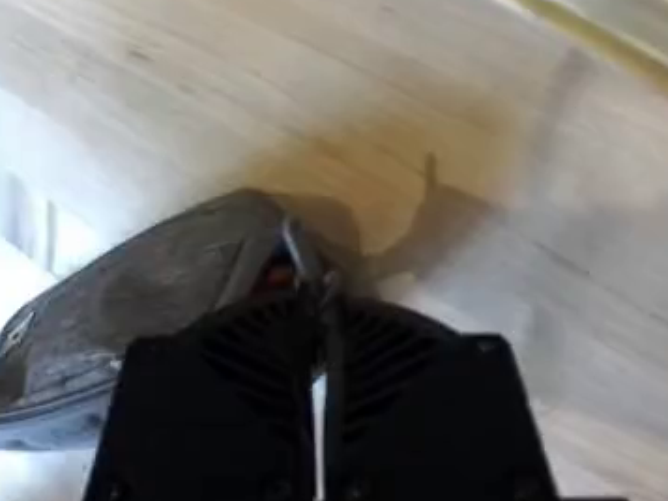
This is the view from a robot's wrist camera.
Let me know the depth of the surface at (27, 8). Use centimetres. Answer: Approximately 33.7 centimetres.
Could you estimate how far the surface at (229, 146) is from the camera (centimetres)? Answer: Somewhere near 29.2 centimetres.
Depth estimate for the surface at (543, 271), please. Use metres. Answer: About 0.237 metres.
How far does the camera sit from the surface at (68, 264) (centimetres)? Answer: Around 37.5 centimetres.
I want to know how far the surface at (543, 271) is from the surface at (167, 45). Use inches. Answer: ~7.2 inches
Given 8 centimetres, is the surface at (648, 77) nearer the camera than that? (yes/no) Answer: No
